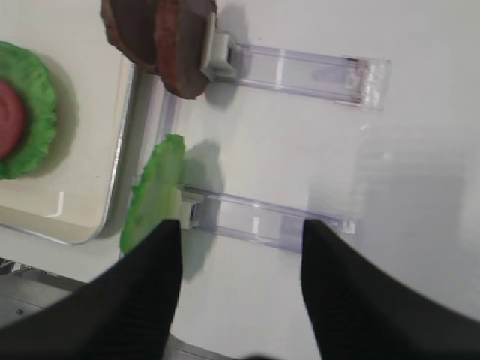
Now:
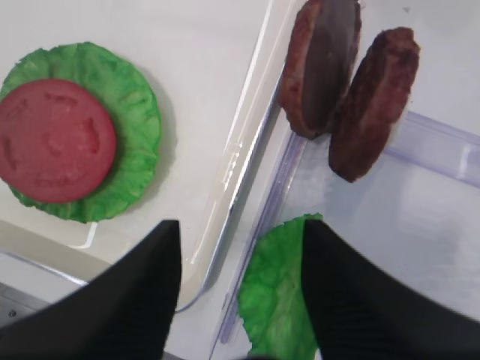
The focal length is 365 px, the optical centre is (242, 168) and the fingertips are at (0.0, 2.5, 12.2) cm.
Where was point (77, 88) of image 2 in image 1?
out of view
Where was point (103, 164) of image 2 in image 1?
[13, 129]
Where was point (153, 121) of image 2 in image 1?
[49, 89]
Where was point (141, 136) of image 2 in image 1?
[41, 103]
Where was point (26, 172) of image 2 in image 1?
out of view
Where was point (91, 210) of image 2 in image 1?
[14, 169]
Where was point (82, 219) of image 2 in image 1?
[6, 176]
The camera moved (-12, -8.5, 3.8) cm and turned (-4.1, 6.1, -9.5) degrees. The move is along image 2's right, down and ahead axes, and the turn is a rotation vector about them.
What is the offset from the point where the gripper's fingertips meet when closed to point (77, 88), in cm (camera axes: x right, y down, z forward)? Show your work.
Match in image 1: out of view, so can't triangulate
Estimated depth ≈ 24.2 cm
Right of the camera = (x - centre x) * depth / focal length = (77 - 242) * 24.2 / 365 = -10.9 cm
Down from the camera = (y - centre y) * depth / focal length = (88 - 168) * 24.2 / 365 = -5.3 cm
From the fingertips = (right, down, depth) - fingertips = (-10.9, -5.3, 24.2) - (0.0, 2.5, 12.2) = (-10.9, -7.8, 12.0) cm
Between the fingers? no
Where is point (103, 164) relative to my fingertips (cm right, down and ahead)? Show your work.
Match in image 1: (13, 129)
Lens distortion: small
With the camera's turn undone = (13, 129) rotated by (4.1, -6.1, 9.5) degrees = (-36, 54)
Shift in x = -36 - 103 = -139 px
Pixels from centre = -36 - 242 = -278 px
Depth = (focal length * move right - pixels from centre * move ahead) / shift = (365 * (-12) - (-278) * 3.8) / (-139) = (-4380 - (-1056.4)) / (-139) = -3323.6 / (-139) = 23.9 cm
Right of the camera = (x - centre x) * depth / focal length = (103 - 242) * 23.9 / 365 = -9.1 cm
Down from the camera = (y - centre y) * depth / focal length = (164 - 168) * 23.9 / 365 = -0.3 cm
From the fingertips = (right, down, depth) - fingertips = (-9.1, -0.3, 23.9) - (0.0, 2.5, 12.2) = (-9.1, -2.8, 11.7) cm
Between the fingers? no
